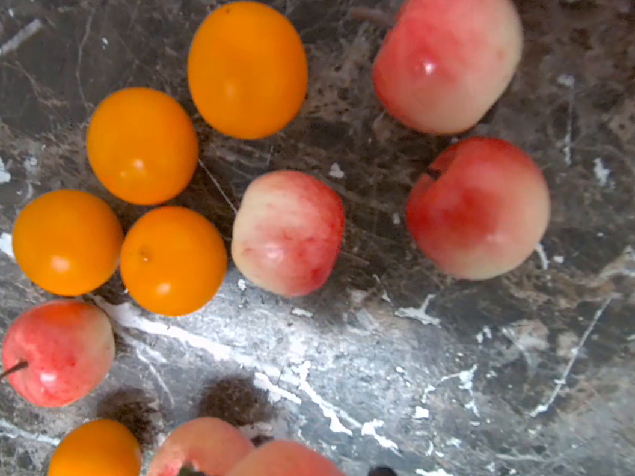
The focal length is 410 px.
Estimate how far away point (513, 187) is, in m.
0.098
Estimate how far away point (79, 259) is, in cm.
12.8
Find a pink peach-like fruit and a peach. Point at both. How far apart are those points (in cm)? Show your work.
Pink peach-like fruit: pixel (289, 220), depth ~ 10.7 cm
Peach: pixel (478, 212), depth ~ 10.0 cm
Gap in the image plane ~ 4.7 cm
Depth gap = 10.7 - 10.0 = 0.7 cm
Total distance = sqrt(gap in the image plane**2 + depth gap**2) = sqrt(4.7**2 + 0.7**2) = 4.8 cm
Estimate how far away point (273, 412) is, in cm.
16.1
